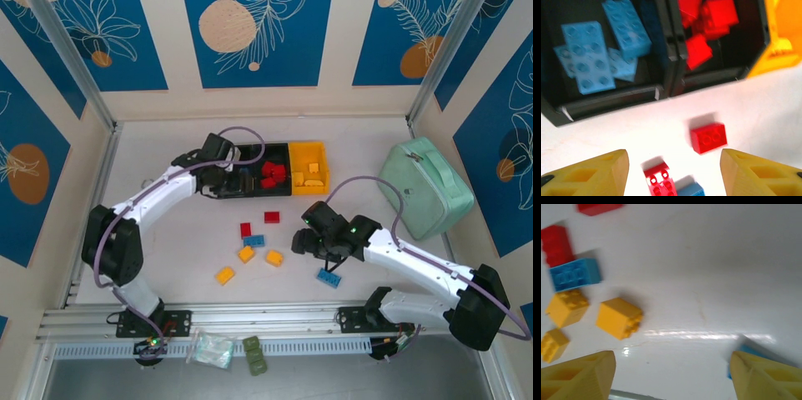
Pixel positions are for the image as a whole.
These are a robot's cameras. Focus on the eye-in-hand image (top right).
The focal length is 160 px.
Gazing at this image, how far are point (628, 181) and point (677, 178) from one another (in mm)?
70

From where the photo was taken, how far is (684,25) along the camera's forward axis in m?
0.21

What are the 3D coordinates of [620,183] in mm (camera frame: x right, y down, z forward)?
(-26, 44, 81)

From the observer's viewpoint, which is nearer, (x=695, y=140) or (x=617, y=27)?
(x=617, y=27)

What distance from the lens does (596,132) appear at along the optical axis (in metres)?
0.20

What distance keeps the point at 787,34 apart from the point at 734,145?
207 mm

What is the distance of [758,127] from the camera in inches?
11.33

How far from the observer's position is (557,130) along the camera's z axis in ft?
0.59

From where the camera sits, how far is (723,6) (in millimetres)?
196

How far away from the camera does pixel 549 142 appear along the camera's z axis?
178 mm

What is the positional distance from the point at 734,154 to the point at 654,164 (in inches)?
6.42

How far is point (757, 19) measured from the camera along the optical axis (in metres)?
0.18

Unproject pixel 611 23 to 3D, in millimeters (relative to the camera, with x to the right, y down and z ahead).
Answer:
(-63, -77, 165)

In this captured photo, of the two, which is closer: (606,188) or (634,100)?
(606,188)

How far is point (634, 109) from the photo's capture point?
210mm

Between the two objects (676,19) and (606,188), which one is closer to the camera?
(606,188)

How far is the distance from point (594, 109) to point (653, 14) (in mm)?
110

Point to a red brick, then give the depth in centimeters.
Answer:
(708, 137), 22.6 centimeters
